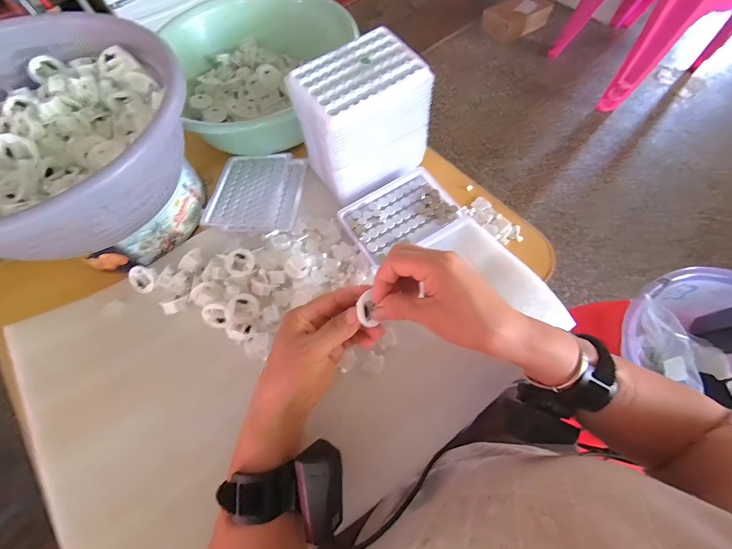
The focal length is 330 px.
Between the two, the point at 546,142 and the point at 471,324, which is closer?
the point at 471,324

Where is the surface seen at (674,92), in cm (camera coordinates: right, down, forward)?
(141.2, -83.6, 151.0)

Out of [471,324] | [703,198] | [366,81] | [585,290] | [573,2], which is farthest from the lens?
[573,2]

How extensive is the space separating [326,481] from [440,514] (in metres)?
0.097

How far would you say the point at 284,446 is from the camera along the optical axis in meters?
0.278

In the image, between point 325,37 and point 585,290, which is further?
point 585,290

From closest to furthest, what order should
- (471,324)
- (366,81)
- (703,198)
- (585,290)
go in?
(471,324)
(366,81)
(585,290)
(703,198)

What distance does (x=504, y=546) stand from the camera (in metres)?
0.210

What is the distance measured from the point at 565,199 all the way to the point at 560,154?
0.241m

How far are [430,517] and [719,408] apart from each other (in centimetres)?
25.8

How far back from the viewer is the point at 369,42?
35.6cm

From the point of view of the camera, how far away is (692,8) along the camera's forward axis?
1.135 metres

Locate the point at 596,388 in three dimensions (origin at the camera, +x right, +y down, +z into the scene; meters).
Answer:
(0.183, 0.091, 0.262)

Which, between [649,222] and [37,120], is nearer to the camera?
[37,120]

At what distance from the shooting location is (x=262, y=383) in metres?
0.277

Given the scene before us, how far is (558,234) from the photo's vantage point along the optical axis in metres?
1.207

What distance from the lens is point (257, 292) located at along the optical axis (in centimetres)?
37.8

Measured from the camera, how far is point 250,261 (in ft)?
1.246

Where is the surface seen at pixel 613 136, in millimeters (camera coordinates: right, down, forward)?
(1037, -580, 1382)

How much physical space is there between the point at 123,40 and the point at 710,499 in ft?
2.283

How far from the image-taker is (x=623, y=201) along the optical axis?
4.117 ft

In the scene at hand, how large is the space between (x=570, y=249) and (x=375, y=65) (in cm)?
111.9
